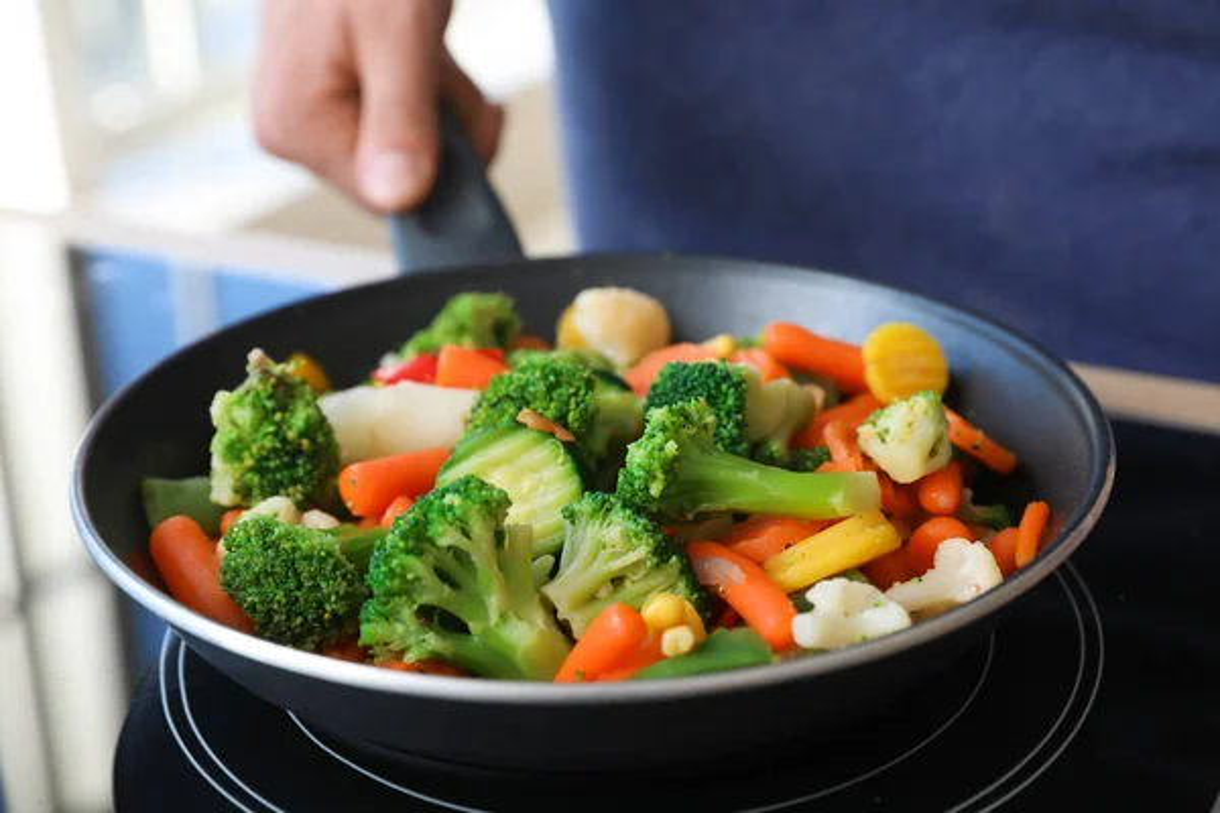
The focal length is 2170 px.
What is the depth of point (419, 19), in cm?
74.1
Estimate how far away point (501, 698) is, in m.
0.469
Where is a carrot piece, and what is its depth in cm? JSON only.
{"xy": [194, 572], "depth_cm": 56.3}
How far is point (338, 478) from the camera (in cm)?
60.4
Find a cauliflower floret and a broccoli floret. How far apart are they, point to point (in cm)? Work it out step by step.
Cauliflower floret: pixel (950, 578), depth ~ 54.4 cm
Broccoli floret: pixel (726, 476), depth ~ 55.2 cm
Difference across the image ~ 6.1 cm
Depth difference = 55.2 - 54.4 = 0.8 cm
Straight-line distance = sqrt(difference across the image**2 + depth difference**2) = sqrt(6.1**2 + 0.8**2) = 6.2 cm
